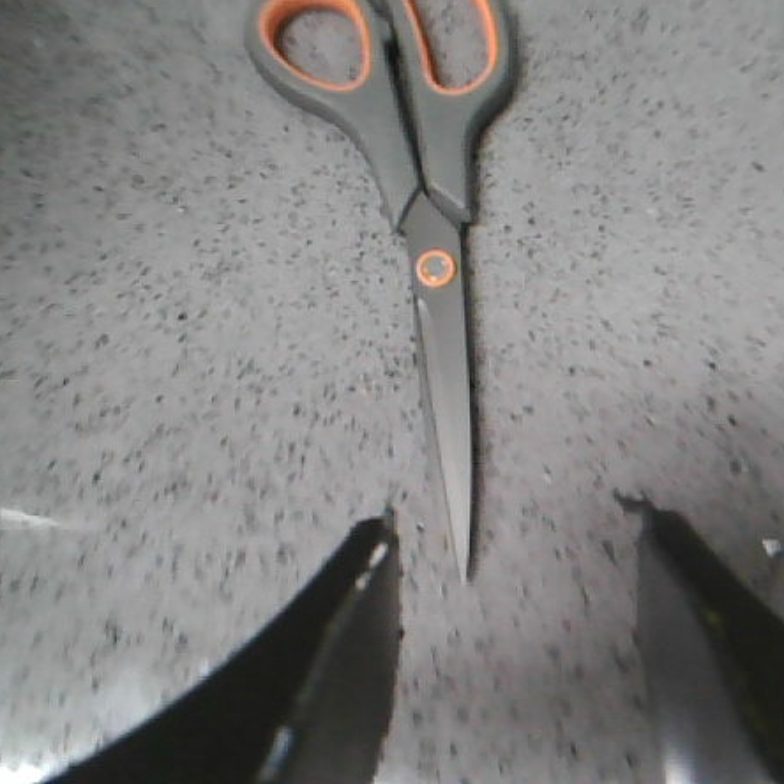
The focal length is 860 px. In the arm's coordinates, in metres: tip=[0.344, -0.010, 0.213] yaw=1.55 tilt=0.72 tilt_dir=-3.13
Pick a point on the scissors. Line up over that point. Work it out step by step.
Scissors: at (414, 126)
Going straight down, the gripper lands at: (540, 619)
Error right in the picture ≈ -0.033 m
Error up in the picture ≈ 0.142 m
Picture right, in the arm's axes = (cos(yaw), sin(yaw)) = (cos(1.55), sin(1.55)) = (0.021, 1.000)
Picture up, in the arm's axes = (-sin(yaw), cos(yaw)) = (-1.000, 0.021)
Move = error right * picture right + error up * picture up = -0.033 * (0.021, 1.000) + 0.142 * (-1.000, 0.021) = (-0.143, -0.030) m
New position = tip + move = (0.344, -0.010) + (-0.143, -0.030) = (0.201, -0.040) m
Distance to move = sqrt((-0.143)^2 + (-0.030)^2) = 0.146 m
Already lined up (within 0.02 m)? 0.146 >= 0.02, so no
